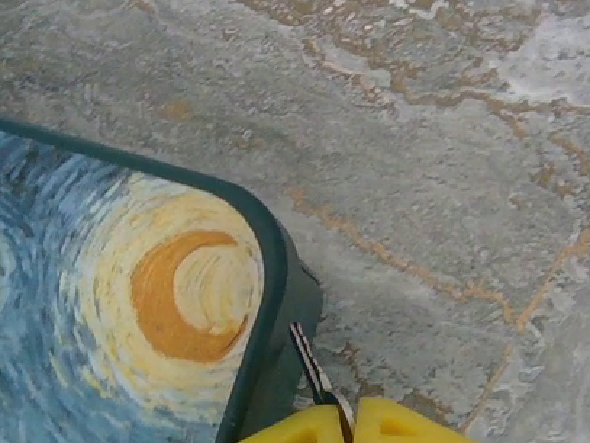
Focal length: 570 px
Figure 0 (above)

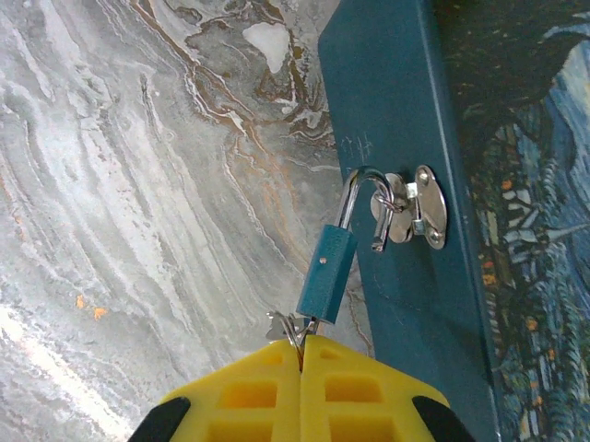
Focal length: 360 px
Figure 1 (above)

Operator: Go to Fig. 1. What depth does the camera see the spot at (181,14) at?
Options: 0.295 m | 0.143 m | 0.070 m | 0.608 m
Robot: 0.143 m
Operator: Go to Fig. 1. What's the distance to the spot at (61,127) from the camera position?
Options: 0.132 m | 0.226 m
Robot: 0.132 m
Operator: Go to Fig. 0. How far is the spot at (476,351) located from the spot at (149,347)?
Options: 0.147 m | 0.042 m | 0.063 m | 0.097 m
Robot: 0.097 m
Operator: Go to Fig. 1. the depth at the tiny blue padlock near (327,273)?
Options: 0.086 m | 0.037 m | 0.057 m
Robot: 0.086 m
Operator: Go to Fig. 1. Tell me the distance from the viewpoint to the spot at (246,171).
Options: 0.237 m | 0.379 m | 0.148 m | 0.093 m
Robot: 0.148 m
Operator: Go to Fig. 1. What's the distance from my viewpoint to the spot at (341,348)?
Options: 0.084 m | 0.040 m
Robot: 0.084 m
